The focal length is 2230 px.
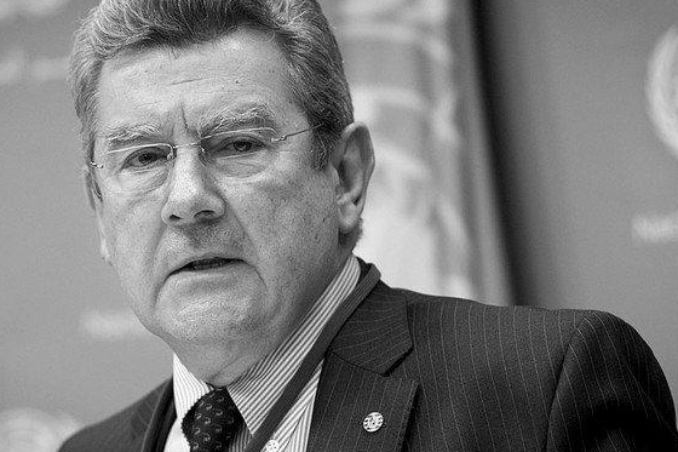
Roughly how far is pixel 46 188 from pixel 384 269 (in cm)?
204

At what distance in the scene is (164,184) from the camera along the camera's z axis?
186 inches

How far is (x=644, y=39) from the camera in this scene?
26.1 feet

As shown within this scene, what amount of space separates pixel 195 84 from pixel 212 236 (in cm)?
36

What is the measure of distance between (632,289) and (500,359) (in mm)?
3551

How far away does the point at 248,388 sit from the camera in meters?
4.78

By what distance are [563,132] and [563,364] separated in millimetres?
4071

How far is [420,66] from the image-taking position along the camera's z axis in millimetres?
8419

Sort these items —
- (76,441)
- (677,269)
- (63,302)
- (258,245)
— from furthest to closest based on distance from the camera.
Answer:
1. (63,302)
2. (677,269)
3. (76,441)
4. (258,245)

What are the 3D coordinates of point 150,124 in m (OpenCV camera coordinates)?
(-0.40, -0.22, 4.74)

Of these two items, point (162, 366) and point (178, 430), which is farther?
point (162, 366)

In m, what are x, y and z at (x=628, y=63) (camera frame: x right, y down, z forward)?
(1.04, -0.58, 7.99)

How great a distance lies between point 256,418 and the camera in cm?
472

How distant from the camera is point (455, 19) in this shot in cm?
842

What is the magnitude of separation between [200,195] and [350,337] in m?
0.49

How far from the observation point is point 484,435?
4.24 metres

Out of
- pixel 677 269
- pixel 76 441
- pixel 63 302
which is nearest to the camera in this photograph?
pixel 76 441

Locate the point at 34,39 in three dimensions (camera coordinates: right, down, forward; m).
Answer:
(-1.34, -0.82, 9.80)

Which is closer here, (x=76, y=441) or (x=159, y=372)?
(x=76, y=441)

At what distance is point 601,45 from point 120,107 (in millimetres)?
3580

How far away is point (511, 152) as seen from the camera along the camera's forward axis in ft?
27.8

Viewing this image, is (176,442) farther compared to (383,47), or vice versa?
(383,47)

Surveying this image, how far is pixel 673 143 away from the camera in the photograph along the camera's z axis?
307 inches
